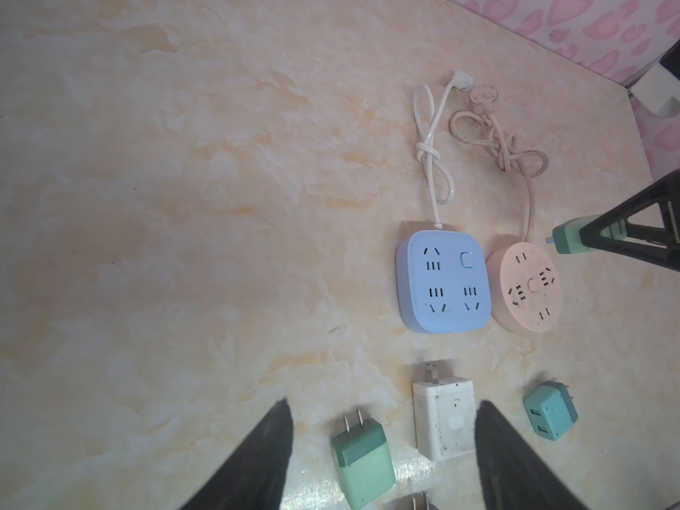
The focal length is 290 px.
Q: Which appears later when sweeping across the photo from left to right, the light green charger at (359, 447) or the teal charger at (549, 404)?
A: the teal charger
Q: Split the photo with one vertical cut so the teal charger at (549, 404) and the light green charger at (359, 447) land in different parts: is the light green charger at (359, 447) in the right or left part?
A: left
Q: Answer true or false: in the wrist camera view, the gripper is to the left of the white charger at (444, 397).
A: true
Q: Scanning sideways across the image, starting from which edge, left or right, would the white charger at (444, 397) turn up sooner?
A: right
